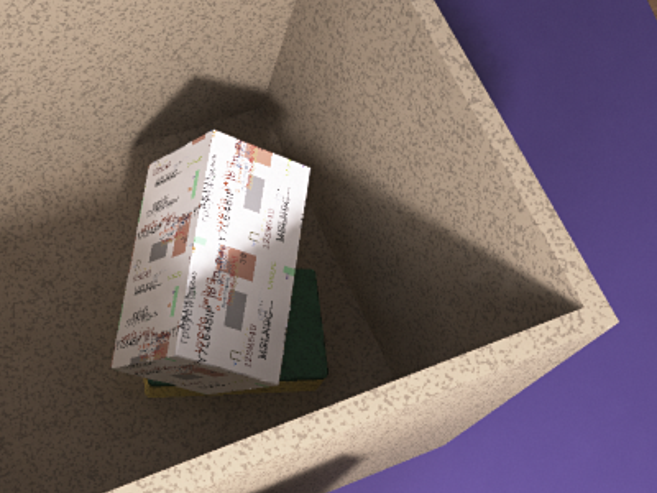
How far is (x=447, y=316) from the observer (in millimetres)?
568

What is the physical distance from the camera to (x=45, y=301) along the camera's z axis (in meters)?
0.63

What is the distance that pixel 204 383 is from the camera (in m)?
0.58

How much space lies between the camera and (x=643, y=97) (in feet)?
2.59

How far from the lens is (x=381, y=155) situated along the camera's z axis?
0.58 m

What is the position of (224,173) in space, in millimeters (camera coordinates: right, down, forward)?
(-55, -38, 557)

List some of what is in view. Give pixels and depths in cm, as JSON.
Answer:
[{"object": "box", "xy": [212, 267], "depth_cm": 54.2}]

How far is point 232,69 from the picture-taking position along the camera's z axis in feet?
2.13

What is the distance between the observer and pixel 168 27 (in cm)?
57.5

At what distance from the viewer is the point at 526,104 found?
0.77 m
